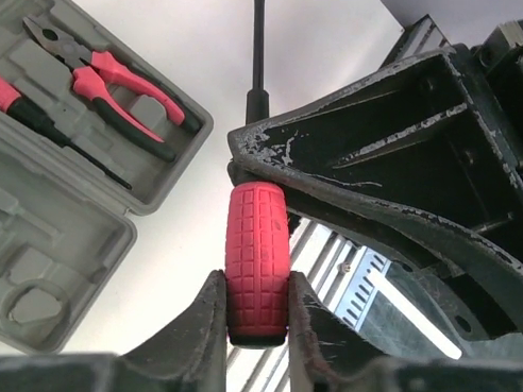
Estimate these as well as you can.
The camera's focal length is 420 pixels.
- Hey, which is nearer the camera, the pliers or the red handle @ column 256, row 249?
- the red handle
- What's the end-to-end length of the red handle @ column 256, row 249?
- 55 millimetres
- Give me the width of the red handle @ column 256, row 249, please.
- 21 millimetres
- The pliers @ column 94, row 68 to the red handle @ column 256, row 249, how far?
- 294 millimetres
